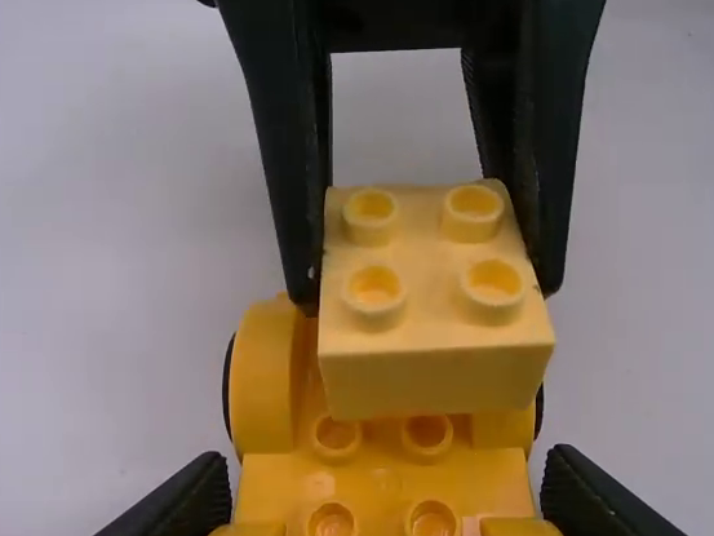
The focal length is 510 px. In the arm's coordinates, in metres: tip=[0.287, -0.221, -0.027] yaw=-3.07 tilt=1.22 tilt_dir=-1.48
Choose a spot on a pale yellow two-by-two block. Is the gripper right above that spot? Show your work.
Pale yellow two-by-two block: pixel (438, 329)
Spot straight below the gripper: (386, 477)
Gap right in the image ≈ 0.010 m
Gap up in the image ≈ 0.005 m
Image right, in the arm's axes = (cos(yaw), sin(yaw)) = (cos(-3.07), sin(-3.07)) = (-0.997, -0.072)
Image up, in the arm's axes = (-sin(yaw), cos(yaw)) = (0.072, -0.997)
Move = gap right × image right + gap up × image up = 0.010 × (-0.997, -0.072) + 0.005 × (0.072, -0.997) = (-0.010, -0.006) m
Goal = tip + move = (0.287, -0.221) + (-0.010, -0.006) = (0.277, -0.227) m
Length of the move = √((-0.010)² + (-0.006)²) = 0.012 m
Lined up (within 0.02 m)? 0.012 < 0.02, so yes
